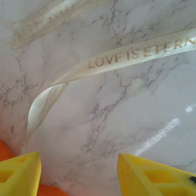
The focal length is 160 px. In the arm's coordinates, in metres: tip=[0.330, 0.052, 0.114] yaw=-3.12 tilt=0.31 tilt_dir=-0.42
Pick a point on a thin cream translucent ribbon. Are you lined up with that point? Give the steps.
Thin cream translucent ribbon: at (143, 49)
Spot straight below the gripper: (104, 104)
Gap right in the image ≈ 0.036 m
Gap up in the image ≈ 0.061 m
Image right, in the arm's axes = (cos(yaw), sin(yaw)) = (cos(-3.12), sin(-3.12)) = (-1.000, -0.022)
Image up, in the arm's axes = (-sin(yaw), cos(yaw)) = (0.022, -1.000)
Move = gap right × image right + gap up × image up = 0.036 × (-1.000, -0.022) + 0.061 × (0.022, -1.000) = (-0.035, -0.062) m
New position = tip + move = (0.330, 0.052) + (-0.035, -0.062) = (0.295, -0.010) m
Length of the move = √((-0.035)² + (-0.062)²) = 0.071 m
Lined up (within 0.02 m)? 0.071 ≥ 0.02, so no
